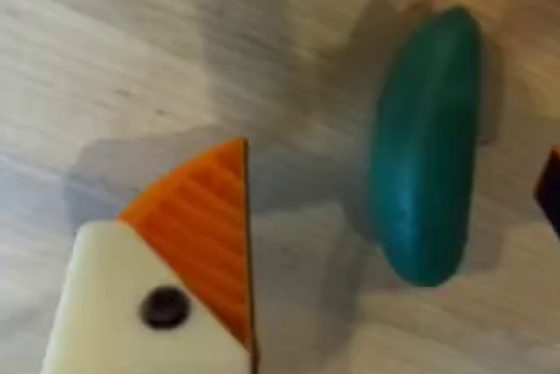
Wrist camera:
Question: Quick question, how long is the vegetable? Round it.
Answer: 8 centimetres

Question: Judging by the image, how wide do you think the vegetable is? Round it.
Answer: 3 centimetres

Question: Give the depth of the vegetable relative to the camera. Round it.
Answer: 19 centimetres

